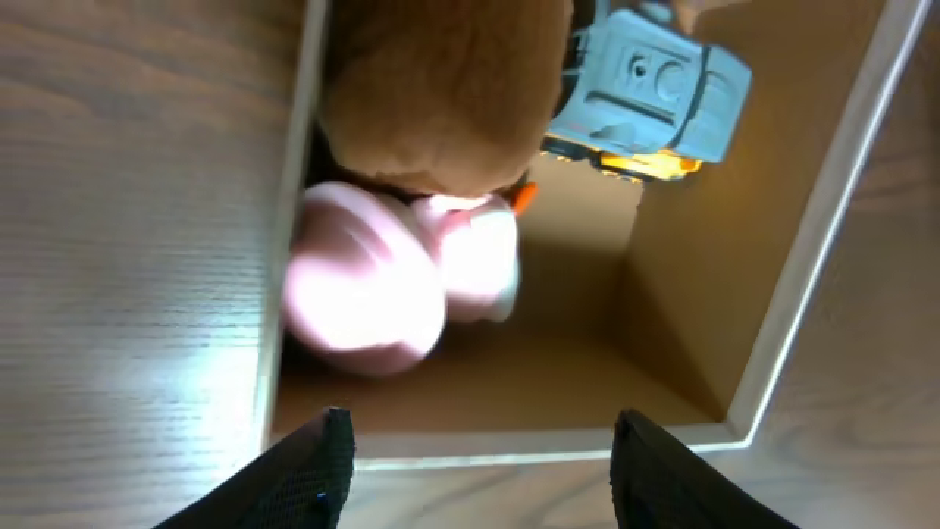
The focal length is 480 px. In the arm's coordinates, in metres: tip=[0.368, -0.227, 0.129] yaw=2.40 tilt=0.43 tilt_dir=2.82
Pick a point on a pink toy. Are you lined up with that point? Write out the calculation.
Pink toy: pixel (391, 279)
Spot straight below the gripper: (394, 322)
Offset right in the image ≈ 0.000 m
Offset up in the image ≈ 0.013 m
Image right, in the arm's axes = (cos(yaw), sin(yaw)) = (cos(2.40), sin(2.40)) = (-0.737, 0.675)
Image up, in the arm's axes = (-sin(yaw), cos(yaw)) = (-0.675, -0.737)
Move = offset right · image right + offset up · image up = 0.000 · (-0.737, 0.675) + 0.013 · (-0.675, -0.737) = (-0.009, -0.010) m
Goal = tip + move = (0.368, -0.227) + (-0.009, -0.010) = (0.359, -0.237) m
Length of the move = √((-0.009)² + (-0.010)²) = 0.013 m
Lined up (within 0.02 m)? 0.013 < 0.02, so yes
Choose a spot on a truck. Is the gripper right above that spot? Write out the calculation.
Truck: pixel (645, 96)
Spot straight below the gripper: (394, 322)
Offset right in the image ≈ 0.093 m
Offset up in the image ≈ 0.069 m
Image right, in the arm's axes = (cos(yaw), sin(yaw)) = (cos(2.40), sin(2.40)) = (-0.737, 0.675)
Image up, in the arm's axes = (-sin(yaw), cos(yaw)) = (-0.675, -0.737)
Move = offset right · image right + offset up · image up = 0.093 · (-0.737, 0.675) + 0.069 · (-0.675, -0.737) = (-0.115, 0.012) m
Goal = tip + move = (0.368, -0.227) + (-0.115, 0.012) = (0.253, -0.215) m
Length of the move = √((-0.115)² + 0.012²) = 0.116 m
Lined up (within 0.02 m)? 0.116 ≥ 0.02, so no
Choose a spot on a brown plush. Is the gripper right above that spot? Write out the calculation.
Brown plush: pixel (439, 88)
Spot straight below the gripper: (394, 322)
Offset right in the image ≈ 0.014 m
Offset up in the image ≈ 0.068 m
Image right, in the arm's axes = (cos(yaw), sin(yaw)) = (cos(2.40), sin(2.40)) = (-0.737, 0.675)
Image up, in the arm's axes = (-sin(yaw), cos(yaw)) = (-0.675, -0.737)
Move = offset right · image right + offset up · image up = 0.014 · (-0.737, 0.675) + 0.068 · (-0.675, -0.737) = (-0.056, -0.041) m
Goal = tip + move = (0.368, -0.227) + (-0.056, -0.041) = (0.312, -0.268) m
Length of the move = √((-0.056)² + (-0.041)²) = 0.069 m
Lined up (within 0.02 m)? 0.069 ≥ 0.02, so no
